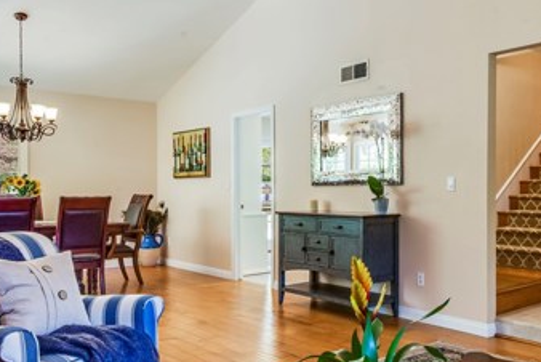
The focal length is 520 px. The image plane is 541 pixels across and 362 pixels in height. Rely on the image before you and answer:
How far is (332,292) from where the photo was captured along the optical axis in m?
4.79

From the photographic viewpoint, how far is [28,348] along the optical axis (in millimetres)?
2049

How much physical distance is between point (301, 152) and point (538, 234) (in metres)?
2.59

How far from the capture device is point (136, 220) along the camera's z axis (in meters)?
6.73

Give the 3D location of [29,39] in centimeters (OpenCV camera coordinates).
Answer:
(-260, -154, 630)

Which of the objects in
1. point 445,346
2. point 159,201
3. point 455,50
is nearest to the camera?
point 445,346

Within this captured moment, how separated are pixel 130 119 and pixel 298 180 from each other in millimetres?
3574

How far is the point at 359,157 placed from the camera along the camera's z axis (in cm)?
484

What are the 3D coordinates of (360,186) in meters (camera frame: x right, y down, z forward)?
(0.87, 0.06, 4.87)

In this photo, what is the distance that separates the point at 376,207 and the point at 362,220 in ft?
0.98

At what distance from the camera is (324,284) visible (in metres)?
5.21

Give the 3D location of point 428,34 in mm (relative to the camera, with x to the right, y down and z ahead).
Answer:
(1318, -1213, 4239)

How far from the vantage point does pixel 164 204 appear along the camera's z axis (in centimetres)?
817

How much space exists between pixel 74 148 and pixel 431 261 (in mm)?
5391

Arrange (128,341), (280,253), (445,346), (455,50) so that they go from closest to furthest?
(128,341) → (445,346) → (455,50) → (280,253)

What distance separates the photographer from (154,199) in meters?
8.38

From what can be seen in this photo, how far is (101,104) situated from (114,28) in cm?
185

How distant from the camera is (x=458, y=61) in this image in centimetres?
398

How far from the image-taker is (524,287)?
4.07 meters

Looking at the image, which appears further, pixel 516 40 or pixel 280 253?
pixel 280 253

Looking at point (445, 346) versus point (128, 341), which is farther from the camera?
point (445, 346)

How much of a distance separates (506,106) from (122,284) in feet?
16.2

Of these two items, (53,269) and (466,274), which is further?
(466,274)
